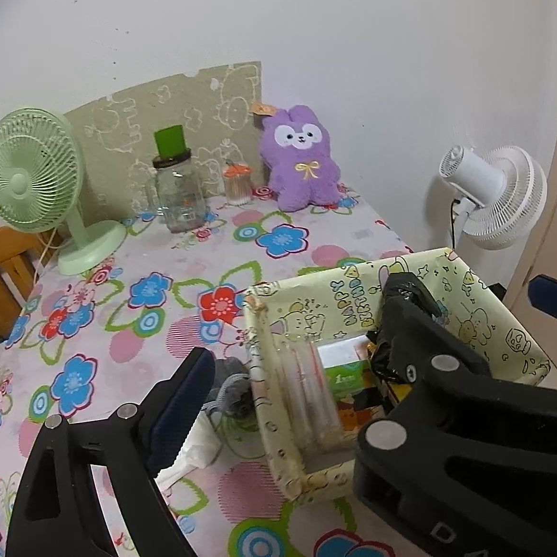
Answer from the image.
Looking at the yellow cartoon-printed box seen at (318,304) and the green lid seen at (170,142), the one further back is the green lid.
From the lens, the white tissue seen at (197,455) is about 7 inches away.
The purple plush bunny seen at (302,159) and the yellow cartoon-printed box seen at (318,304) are 14 inches apart.
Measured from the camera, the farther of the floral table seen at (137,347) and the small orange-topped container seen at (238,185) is the small orange-topped container.
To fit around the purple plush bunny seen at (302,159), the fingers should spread 5 inches.
